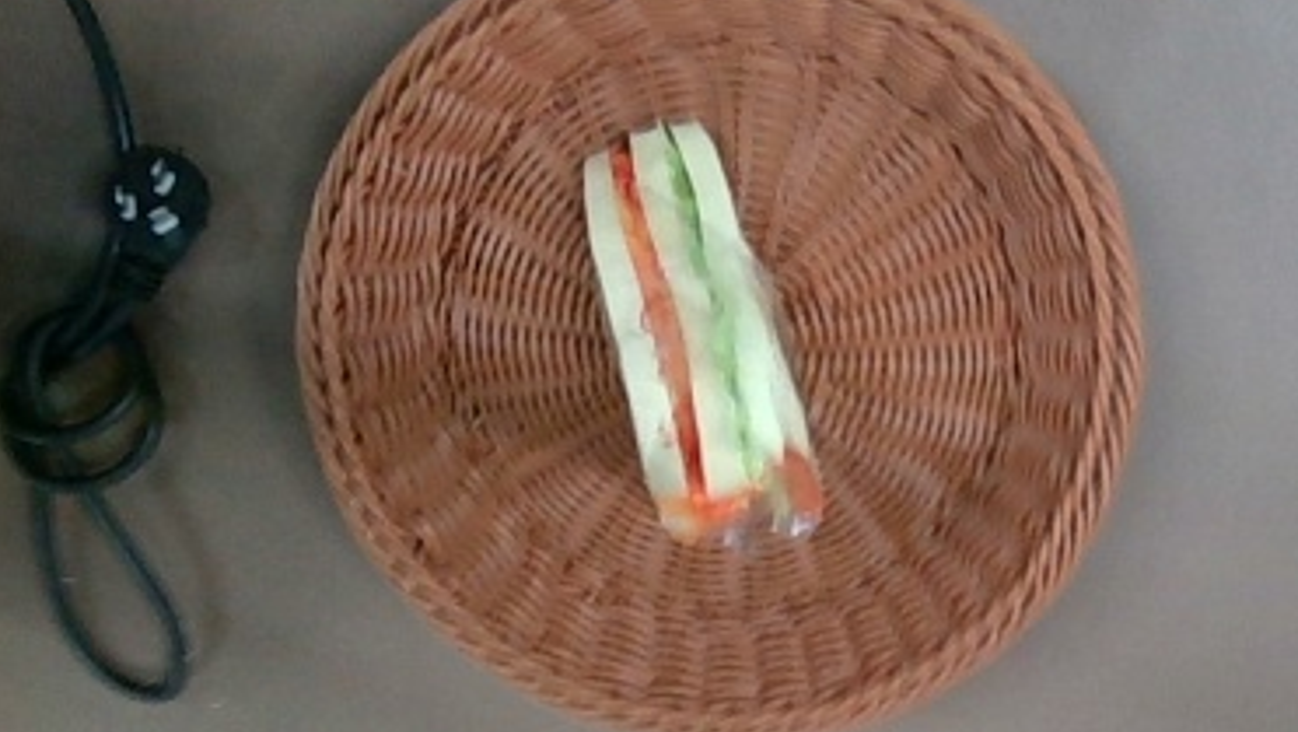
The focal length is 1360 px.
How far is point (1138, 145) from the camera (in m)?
0.506
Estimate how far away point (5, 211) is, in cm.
51.0
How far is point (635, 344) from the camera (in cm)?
44.4
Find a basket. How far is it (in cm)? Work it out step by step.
Pixel: (925, 190)
Endpoints: (320, 199), (1117, 465)
Size in pixels = sqrt((1117 - 320)^2 + (465 - 199)^2) = 840 px
Real size ≈ 29.4 cm
Depth = focal length * real size / size in pixels = 1360 * 29.4 / 840 = 47.6 cm
